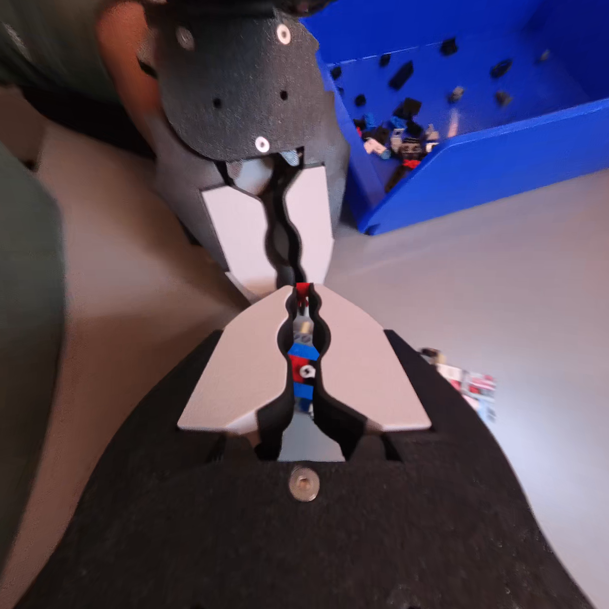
Q: Which is further off, point <62, 446> or point <110, 111>?
A: point <110, 111>
Q: camera to point <541, 97> distance pls
Report lengths in centimeters. Digits only.
A: 25.1
Q: Distance of point <406, 22> from the lens (centimeters)? Digits only.
A: 23.6
Q: So is point <120, 400> further from the camera than 40cm, would you say? Reply YES or NO.
A: NO.
Q: Give me the range from the camera to point <40, 457>. Report lengths in centimeters. Digits only.
A: 15.7
Q: Point <383, 265> — depth (centimeters)? Digits only.
A: 20.3
